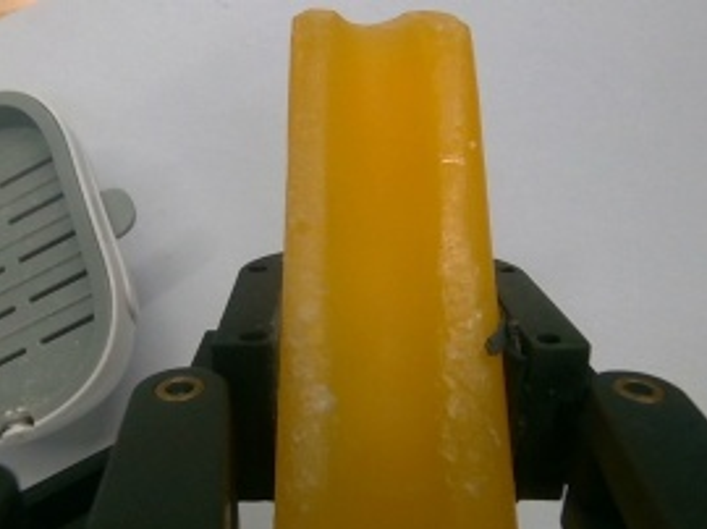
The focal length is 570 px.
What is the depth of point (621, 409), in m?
0.07
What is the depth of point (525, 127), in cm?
27.6
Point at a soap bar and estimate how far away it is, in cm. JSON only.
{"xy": [396, 527], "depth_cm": 7.3}
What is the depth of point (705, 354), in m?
0.25
